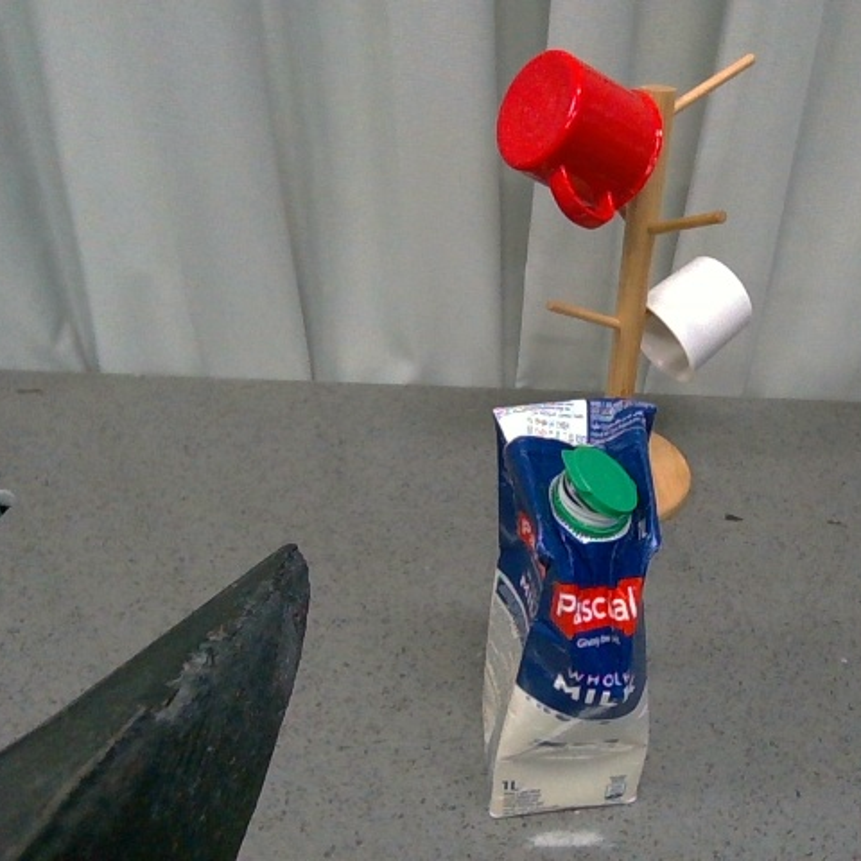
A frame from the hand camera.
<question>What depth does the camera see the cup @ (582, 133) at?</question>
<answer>Roughly 381 millimeters.</answer>
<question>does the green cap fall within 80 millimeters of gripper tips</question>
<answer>No.</answer>
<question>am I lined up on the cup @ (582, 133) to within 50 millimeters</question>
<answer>Yes.</answer>
